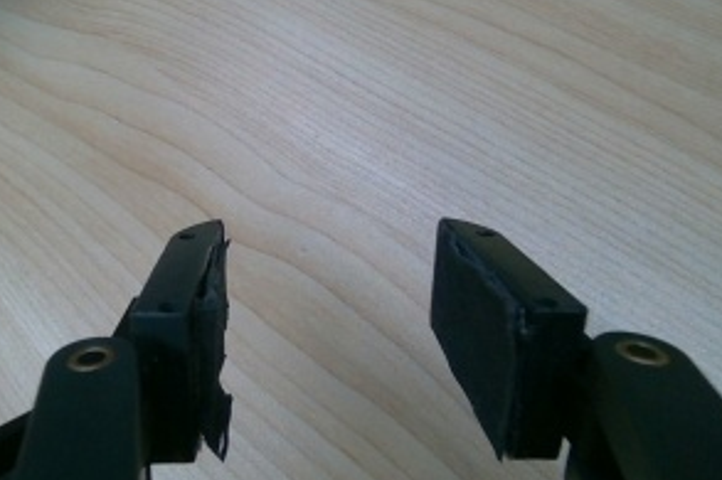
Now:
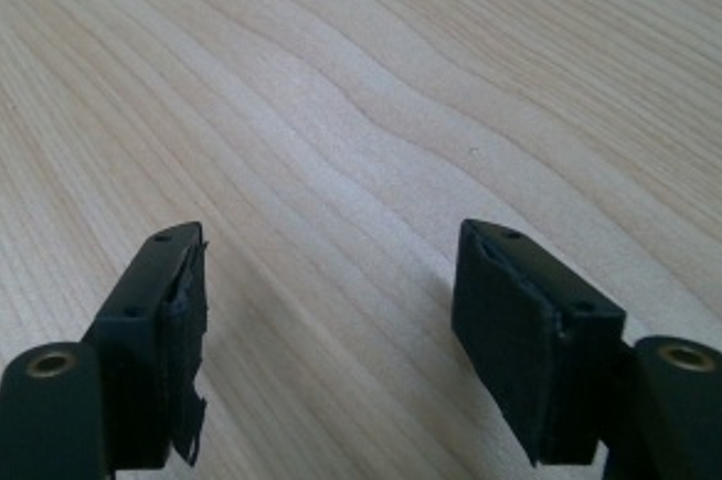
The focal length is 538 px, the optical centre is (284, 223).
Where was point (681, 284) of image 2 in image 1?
hidden
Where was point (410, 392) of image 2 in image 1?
[266, 442]
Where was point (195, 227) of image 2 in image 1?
on the gripper
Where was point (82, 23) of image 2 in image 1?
[16, 185]
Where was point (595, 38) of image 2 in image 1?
[392, 139]
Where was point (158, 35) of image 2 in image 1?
[73, 187]
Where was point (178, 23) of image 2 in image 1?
[86, 174]
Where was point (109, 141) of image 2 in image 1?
[46, 282]
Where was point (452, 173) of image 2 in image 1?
[290, 269]
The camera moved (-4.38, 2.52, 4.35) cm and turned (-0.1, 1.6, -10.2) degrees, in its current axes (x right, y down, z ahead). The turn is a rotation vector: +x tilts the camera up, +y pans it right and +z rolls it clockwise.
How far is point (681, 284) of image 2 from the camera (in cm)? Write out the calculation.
Same point in image 1: hidden, so can't triangulate
Estimated depth ≈ 10.8 cm
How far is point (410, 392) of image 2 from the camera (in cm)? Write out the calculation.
Same point in image 1: (266, 442)
Lens distortion: small
With the camera's turn undone = (266, 442) rotated by (0.1, -1.6, 10.2) degrees = (213, 433)
Parallax in x = 213 − 410 = -197 px
Pixels from centre = 213 − 284 = -71 px
Depth = (focal length × move right − pixels from centre × move ahead) ÷ parallax = (538 × (-4.38) − (-71) × 4.35) ÷ (-197) = (-2356.44 − (-308.85)) ÷ (-197) = -2047.59 ÷ (-197) = 10.4 cm
